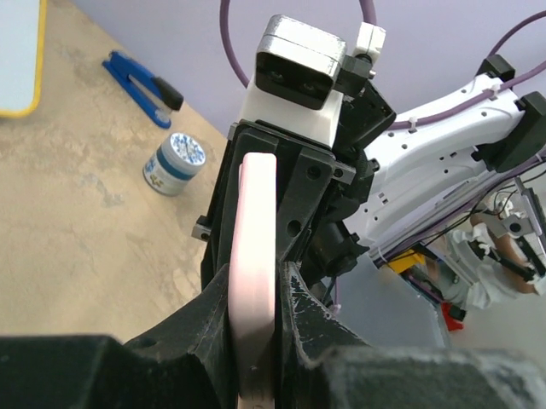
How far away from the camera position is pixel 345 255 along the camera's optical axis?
530 millimetres

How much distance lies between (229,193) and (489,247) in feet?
4.951

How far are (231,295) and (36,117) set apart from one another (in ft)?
1.587

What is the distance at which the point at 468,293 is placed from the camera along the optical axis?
160.4 centimetres

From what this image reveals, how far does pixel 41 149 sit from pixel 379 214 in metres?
0.435

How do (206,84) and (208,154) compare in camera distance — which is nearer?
(208,154)

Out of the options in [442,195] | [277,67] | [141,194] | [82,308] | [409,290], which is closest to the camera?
[277,67]

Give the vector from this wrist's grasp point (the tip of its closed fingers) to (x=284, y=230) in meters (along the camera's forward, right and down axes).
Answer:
(0.058, 0.011, -0.012)

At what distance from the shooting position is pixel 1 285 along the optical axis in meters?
0.319

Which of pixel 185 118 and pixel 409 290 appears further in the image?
pixel 409 290

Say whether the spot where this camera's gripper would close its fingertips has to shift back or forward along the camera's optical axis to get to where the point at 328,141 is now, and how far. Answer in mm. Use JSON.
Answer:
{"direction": "forward", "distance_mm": 73}

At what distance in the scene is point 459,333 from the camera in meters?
2.909

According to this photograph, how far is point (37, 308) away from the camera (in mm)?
328

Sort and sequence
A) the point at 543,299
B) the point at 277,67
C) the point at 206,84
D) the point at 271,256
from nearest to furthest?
the point at 271,256 → the point at 277,67 → the point at 206,84 → the point at 543,299

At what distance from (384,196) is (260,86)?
0.335m

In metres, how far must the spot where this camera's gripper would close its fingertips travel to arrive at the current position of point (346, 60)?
0.119

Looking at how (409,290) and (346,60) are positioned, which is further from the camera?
(409,290)

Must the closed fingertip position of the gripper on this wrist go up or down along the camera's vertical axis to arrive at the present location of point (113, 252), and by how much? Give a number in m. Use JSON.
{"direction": "down", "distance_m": 0.028}

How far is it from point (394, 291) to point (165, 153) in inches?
25.37

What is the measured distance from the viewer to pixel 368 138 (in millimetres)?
287

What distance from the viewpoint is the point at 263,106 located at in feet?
0.717

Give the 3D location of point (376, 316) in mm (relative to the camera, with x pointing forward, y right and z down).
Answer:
(742, 212, 229)

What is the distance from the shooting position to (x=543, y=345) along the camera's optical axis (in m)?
2.435

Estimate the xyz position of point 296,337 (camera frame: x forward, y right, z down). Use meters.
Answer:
(0.073, 0.005, 0.027)

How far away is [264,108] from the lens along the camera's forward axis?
8.61 inches

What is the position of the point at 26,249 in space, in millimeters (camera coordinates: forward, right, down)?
(353, -236, 43)

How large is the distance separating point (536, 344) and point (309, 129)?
3062mm
